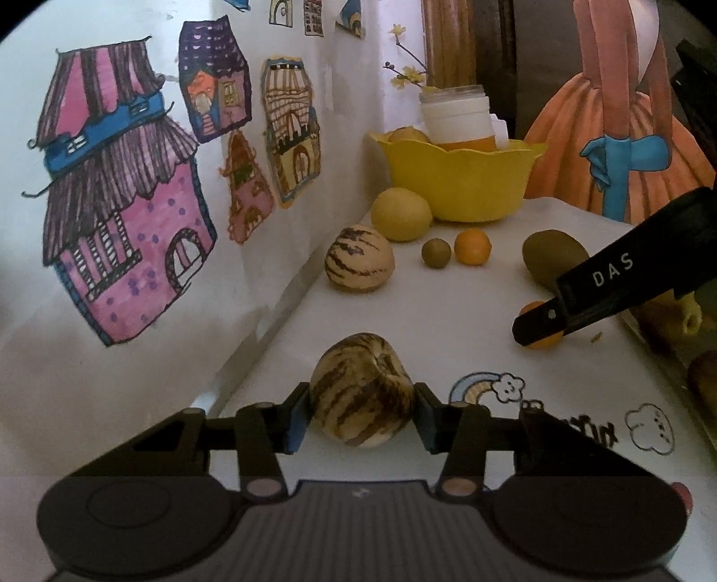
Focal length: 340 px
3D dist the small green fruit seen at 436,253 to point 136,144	24 centimeters.
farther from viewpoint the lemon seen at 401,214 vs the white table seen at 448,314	The lemon.
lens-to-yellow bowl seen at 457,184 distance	31 centimeters.
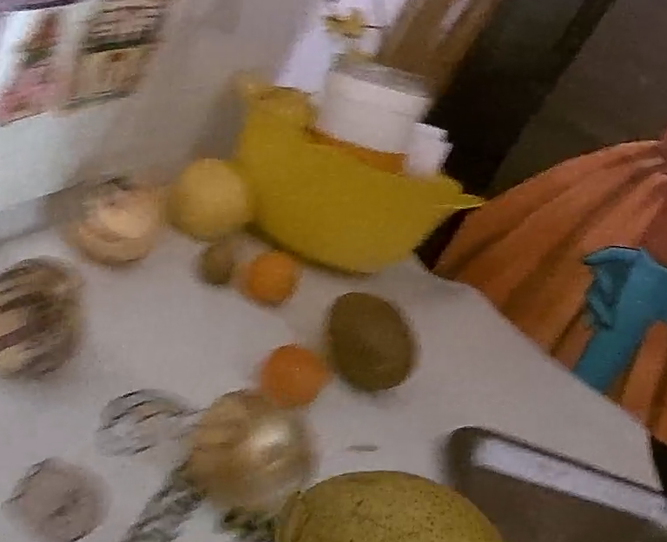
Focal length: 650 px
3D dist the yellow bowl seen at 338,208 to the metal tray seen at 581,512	27 centimeters.
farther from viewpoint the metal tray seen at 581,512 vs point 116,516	The metal tray seen at 581,512.
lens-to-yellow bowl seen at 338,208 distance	46 centimeters.
